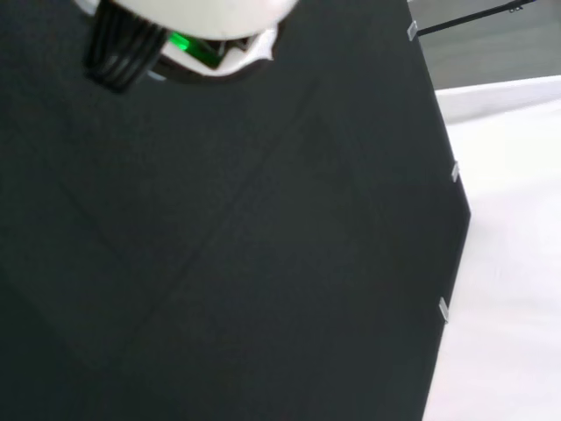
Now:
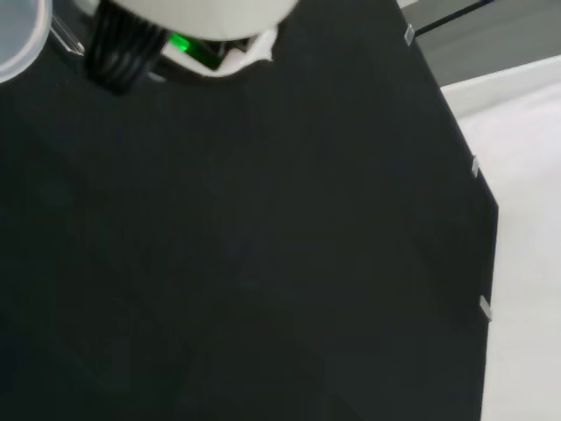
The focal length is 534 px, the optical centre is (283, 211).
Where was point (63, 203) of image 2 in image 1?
[44, 135]
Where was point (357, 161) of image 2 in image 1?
[343, 146]
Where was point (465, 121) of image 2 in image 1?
[452, 127]
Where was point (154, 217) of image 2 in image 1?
[134, 165]
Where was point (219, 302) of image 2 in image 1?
[187, 260]
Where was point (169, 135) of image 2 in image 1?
[161, 85]
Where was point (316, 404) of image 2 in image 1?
[267, 375]
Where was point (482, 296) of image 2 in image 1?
[442, 298]
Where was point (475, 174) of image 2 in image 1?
[454, 179]
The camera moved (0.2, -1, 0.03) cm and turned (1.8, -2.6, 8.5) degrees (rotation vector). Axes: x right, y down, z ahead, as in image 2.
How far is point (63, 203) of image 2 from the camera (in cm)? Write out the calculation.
Match in image 1: (44, 135)
Lens distortion: small
Corrected for the turn = (44, 135) rotated by (-1.8, 2.6, -8.5) degrees = (66, 187)
Parallax in y = 187 − 203 = -16 px
Pixels from centre = 187 − 211 = -24 px
Depth = (focal length × move down − pixels from centre × move ahead) / parallax = (534 × (-1) − (-24) × 0.03) / (-16) = (-534 − (-0.72)) / (-16) = -533.28 / (-16) = 33.3 cm
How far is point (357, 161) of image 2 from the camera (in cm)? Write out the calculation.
Match in image 1: (343, 146)
Lens distortion: small
Corrected for the turn = (343, 146) rotated by (-1.8, 2.6, -8.5) degrees = (358, 153)
Parallax in y = 153 − 161 = -8 px, too small to triangulate
Estimated depth ≈ 63.9 cm
